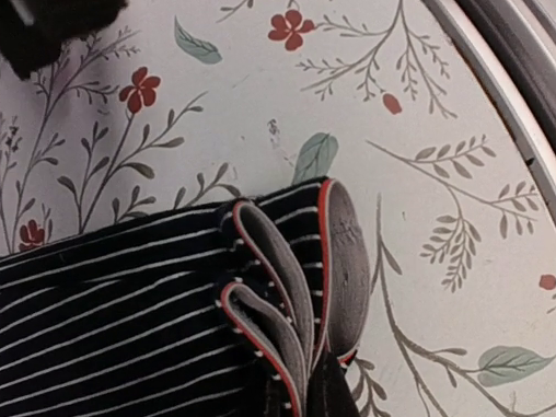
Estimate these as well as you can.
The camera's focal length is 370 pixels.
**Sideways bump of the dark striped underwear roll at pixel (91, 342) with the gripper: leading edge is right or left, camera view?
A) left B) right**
A

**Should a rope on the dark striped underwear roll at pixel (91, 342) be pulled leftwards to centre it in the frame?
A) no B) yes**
A

